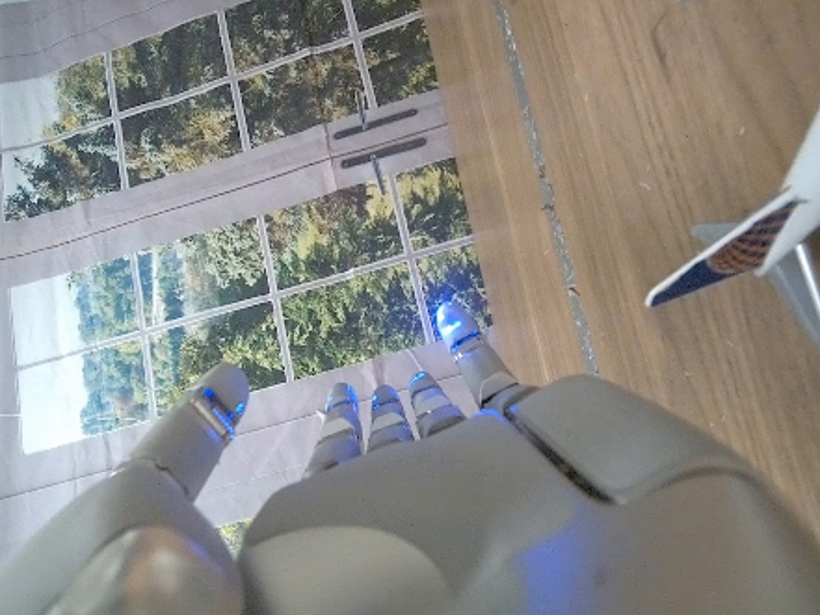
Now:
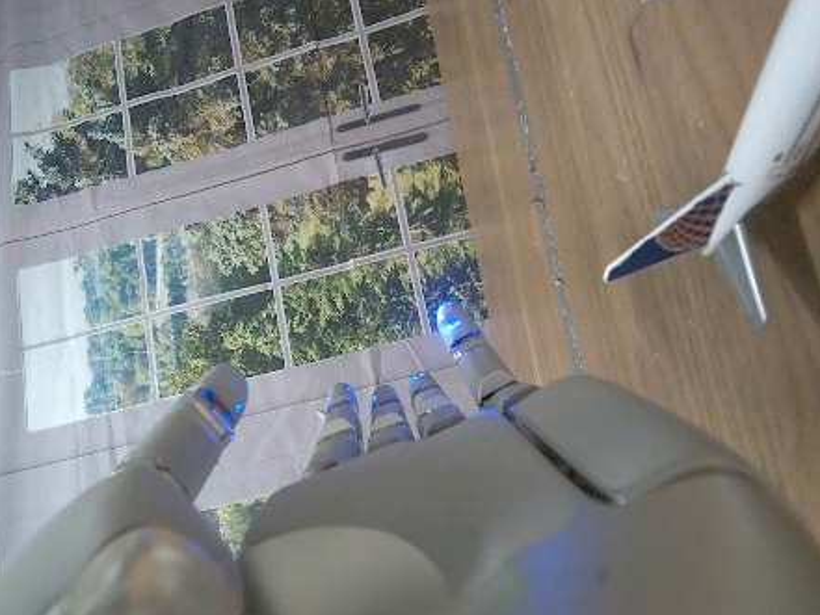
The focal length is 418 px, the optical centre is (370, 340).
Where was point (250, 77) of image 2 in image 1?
[243, 85]
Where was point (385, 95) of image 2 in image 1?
[382, 101]
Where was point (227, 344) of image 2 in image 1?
[226, 359]
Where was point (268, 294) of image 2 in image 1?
[267, 306]
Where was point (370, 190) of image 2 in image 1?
[369, 197]
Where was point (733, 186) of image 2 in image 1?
[797, 203]
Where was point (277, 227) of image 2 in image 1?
[275, 237]
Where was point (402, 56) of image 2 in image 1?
[398, 61]
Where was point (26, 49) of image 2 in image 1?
[15, 62]
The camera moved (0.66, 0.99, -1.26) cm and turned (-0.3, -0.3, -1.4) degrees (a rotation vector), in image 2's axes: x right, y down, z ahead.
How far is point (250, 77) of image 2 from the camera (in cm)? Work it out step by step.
Match in image 1: (243, 85)
Lens distortion: small, but non-square pixels can throw off triangulation
Depth by eye ≈ 64.3 cm
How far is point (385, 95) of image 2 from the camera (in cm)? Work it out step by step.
Match in image 1: (382, 101)
Lens distortion: small, but non-square pixels can throw off triangulation
Depth by eye ≈ 61.4 cm
